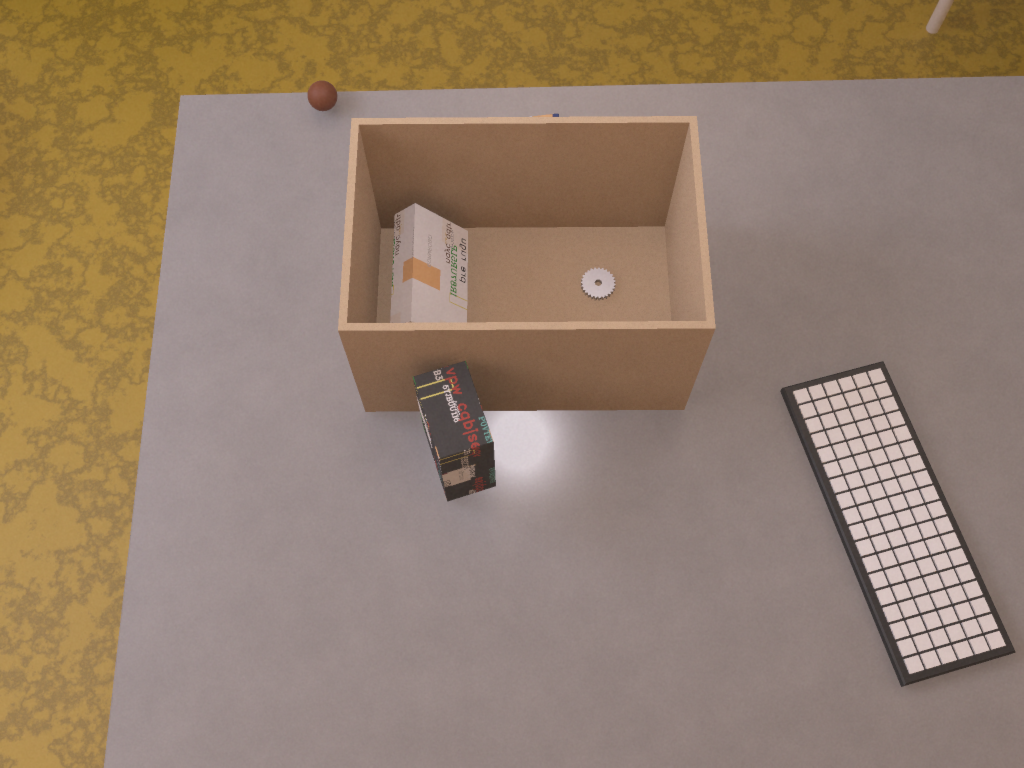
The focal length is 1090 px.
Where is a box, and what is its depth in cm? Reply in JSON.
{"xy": [456, 430], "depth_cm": 113.0}
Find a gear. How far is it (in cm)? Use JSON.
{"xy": [595, 289], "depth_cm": 135.2}
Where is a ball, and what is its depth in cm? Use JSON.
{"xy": [322, 95], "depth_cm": 143.8}
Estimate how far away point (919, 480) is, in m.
1.246
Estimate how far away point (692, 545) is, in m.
1.234
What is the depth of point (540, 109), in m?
1.472
